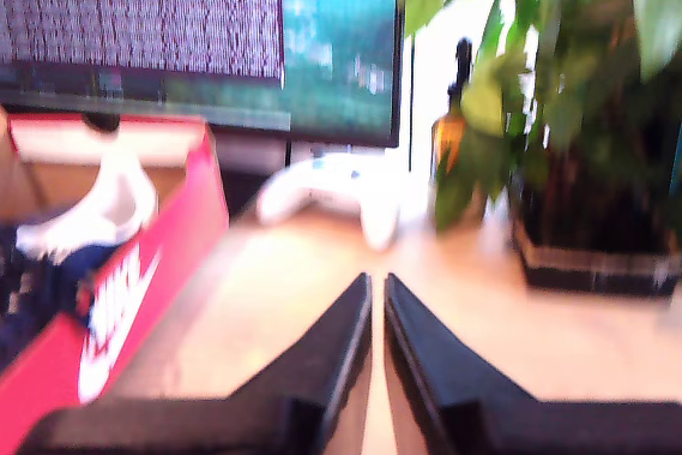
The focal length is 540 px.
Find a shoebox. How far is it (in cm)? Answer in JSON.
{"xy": [40, 160], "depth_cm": 54.2}
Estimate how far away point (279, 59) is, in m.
0.468
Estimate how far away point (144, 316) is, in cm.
40.1
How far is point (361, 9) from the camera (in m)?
0.432
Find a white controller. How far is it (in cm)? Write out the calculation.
Position in the image: (345, 183)
Edge pixels: (270, 178), (399, 208)
Size in the image = √((399 − 270)² + (208 − 178)²) = 132 px
Real size ≈ 14.6 cm
Distance from the camera = focal length × real size ÷ size in the image = 540 × 14.6 ÷ 132 = 59.7 cm
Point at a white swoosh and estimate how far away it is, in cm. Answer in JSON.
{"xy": [95, 369], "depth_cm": 34.6}
